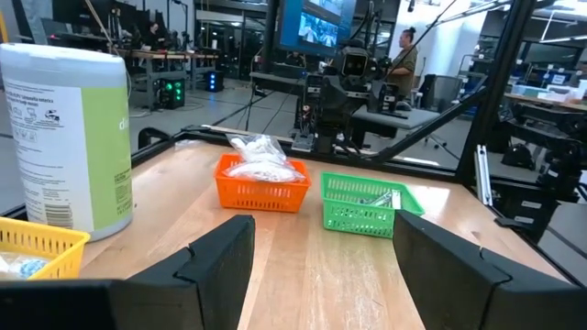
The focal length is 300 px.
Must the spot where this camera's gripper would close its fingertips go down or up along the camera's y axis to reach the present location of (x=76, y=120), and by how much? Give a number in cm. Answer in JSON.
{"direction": "up", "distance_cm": 6.8}

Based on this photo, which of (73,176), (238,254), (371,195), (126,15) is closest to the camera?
(238,254)

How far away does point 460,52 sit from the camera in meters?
4.078

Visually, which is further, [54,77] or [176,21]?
[176,21]

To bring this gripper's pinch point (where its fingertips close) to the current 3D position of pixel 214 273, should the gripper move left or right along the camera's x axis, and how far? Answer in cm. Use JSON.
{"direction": "left", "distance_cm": 2.9}

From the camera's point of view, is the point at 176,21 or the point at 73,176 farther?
the point at 176,21

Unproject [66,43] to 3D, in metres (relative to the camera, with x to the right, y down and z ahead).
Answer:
(-3.042, -1.652, 3.895)

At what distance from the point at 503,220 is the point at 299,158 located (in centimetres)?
46.5

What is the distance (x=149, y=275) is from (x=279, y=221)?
411 millimetres

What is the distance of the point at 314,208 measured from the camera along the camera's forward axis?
52.4 centimetres

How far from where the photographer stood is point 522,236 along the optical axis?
53.6 cm

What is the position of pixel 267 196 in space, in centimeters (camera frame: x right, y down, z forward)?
(-4.6, 4.6, 47.4)

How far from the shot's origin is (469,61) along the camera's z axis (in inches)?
160.25

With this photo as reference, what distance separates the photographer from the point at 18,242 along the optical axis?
286mm

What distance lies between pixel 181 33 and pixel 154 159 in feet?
15.410

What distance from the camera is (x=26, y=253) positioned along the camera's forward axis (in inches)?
11.33

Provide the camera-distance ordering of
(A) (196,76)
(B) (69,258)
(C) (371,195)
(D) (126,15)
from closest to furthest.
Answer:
(B) (69,258) → (C) (371,195) → (D) (126,15) → (A) (196,76)

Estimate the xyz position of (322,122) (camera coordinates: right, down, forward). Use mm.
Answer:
(66, -114, 741)

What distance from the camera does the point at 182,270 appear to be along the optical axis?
63 mm

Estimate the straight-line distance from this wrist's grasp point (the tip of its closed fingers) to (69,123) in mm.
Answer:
316

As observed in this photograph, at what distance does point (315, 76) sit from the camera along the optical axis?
1.881 feet

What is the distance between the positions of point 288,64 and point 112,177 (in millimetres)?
1225

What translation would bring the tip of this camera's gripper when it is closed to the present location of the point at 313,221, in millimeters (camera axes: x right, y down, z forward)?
(18, 67, 372)

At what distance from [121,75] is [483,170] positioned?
0.735 meters

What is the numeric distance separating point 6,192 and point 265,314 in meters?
2.359

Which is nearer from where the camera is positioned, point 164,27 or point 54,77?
point 54,77

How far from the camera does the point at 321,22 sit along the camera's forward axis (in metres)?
1.481
